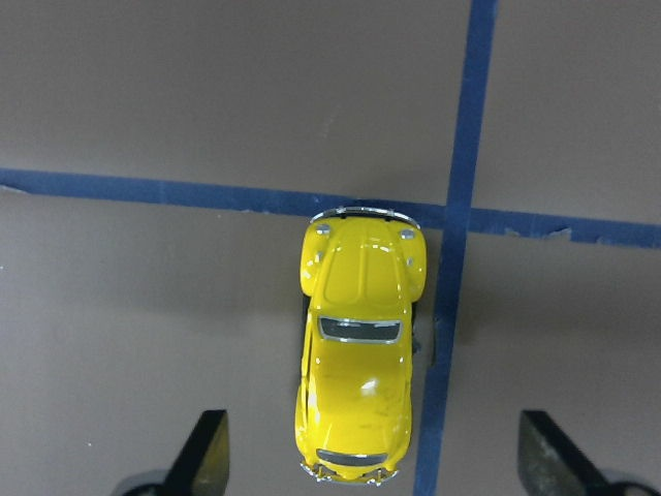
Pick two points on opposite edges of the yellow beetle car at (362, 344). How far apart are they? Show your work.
Actual size ≈ 4.0 cm
Opposite edges: (304, 341), (413, 348)
Size in the image = √((413 - 304)² + (348 - 341)²) = 109 px
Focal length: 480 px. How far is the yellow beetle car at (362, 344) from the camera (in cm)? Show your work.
Depth = focal length · actual size / size in the image = 480 · 4.0 / 109 = 17.6 cm
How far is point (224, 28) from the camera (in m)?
0.187
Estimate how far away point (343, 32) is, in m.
0.185
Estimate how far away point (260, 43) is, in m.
0.187
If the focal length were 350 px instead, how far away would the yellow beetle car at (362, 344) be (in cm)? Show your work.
Depth = focal length · actual size / size in the image = 350 · 4.0 / 109 = 12.8 cm
